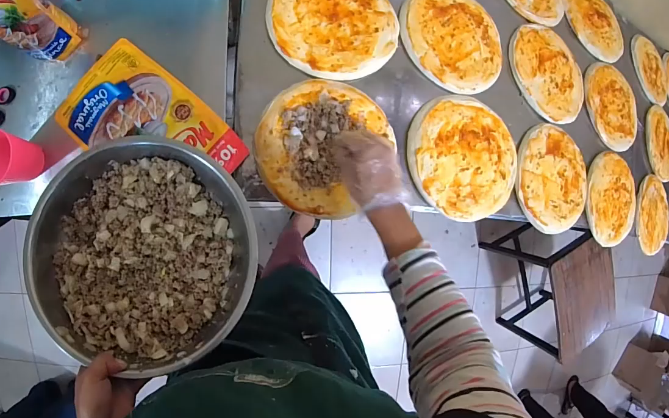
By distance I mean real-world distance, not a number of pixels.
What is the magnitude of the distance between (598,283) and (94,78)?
1364 mm

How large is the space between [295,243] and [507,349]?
1.08 m

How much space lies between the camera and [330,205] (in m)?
0.54

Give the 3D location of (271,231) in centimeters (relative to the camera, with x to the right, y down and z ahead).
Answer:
(-20.6, 7.4, 121.4)

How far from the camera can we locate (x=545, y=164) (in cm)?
60.9

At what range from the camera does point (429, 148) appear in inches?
22.06

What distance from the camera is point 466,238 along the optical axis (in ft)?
4.47

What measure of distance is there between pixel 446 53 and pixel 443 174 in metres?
0.20

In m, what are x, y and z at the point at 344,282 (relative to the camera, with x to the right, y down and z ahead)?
(0.039, 0.256, 1.305)

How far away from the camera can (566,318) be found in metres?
0.97

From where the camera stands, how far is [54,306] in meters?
0.32

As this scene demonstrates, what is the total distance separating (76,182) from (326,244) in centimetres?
93.6

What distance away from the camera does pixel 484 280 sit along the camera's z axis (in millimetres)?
1375

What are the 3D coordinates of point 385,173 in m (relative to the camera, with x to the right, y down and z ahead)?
(0.061, -0.042, 0.442)

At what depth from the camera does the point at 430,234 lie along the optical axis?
1337 millimetres

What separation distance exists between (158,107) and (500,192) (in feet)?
1.77

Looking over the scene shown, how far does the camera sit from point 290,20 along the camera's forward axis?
0.50 m

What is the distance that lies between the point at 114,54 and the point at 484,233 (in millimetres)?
1337
